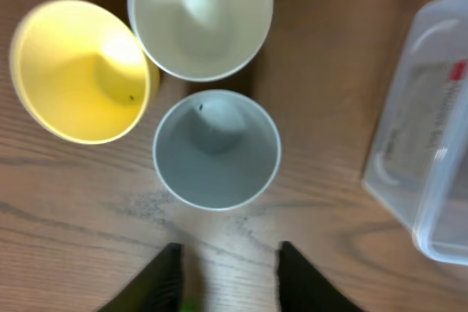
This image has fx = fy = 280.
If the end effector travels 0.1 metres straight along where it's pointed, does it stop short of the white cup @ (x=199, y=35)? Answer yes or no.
yes
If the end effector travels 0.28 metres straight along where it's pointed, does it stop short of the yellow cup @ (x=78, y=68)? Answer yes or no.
no
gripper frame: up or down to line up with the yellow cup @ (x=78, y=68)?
In the gripper's frame, the vertical direction toward the yellow cup @ (x=78, y=68) is up.
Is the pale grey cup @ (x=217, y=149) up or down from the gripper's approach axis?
In the gripper's own frame, the vertical direction toward the pale grey cup @ (x=217, y=149) is down.
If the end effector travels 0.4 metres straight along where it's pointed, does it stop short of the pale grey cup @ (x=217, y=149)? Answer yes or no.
no
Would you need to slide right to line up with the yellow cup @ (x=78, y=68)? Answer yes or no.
no
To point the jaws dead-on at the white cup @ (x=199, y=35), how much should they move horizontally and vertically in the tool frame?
To line the gripper up with the white cup @ (x=199, y=35) in its own frame, it should move 19 millimetres left and 60 millimetres up.
